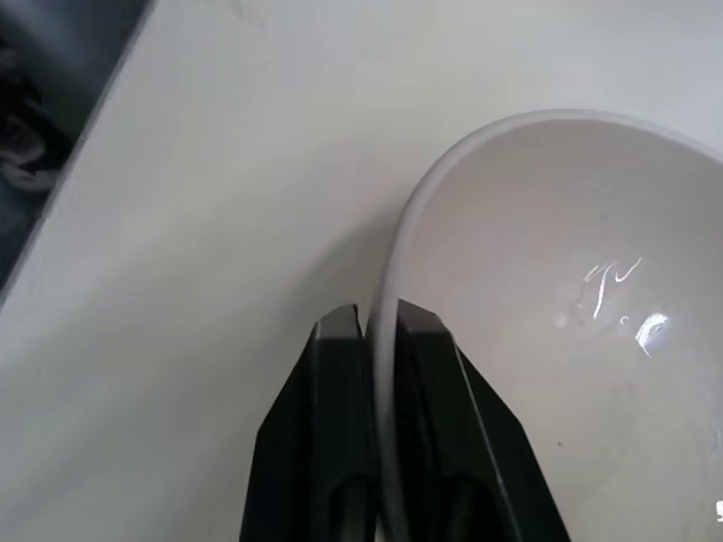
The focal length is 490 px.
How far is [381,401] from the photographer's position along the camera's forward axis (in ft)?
0.24

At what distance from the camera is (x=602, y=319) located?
142 mm

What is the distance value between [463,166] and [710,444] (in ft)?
0.39

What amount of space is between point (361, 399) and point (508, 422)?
0.066ft

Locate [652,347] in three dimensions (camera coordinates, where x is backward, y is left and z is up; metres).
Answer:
(-0.144, -0.086, -0.023)

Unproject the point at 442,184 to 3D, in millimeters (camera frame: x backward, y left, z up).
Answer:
(-87, -14, 15)

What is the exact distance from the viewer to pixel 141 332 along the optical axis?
0.472 ft

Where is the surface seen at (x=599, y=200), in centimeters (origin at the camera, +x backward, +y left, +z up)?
(-13.0, -6.3, 1.9)

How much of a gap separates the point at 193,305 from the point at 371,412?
101 millimetres

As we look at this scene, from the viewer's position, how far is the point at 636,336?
0.14 metres

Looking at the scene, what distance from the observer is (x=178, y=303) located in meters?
0.15

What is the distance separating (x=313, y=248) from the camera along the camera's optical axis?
0.17m

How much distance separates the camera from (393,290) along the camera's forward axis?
3.17 inches

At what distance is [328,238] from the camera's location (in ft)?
0.55

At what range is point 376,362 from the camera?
75mm

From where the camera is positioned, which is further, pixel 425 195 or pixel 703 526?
pixel 703 526

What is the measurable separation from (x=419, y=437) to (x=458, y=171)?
0.05 metres

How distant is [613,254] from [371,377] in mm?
98

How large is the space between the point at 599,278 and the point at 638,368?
2.9cm
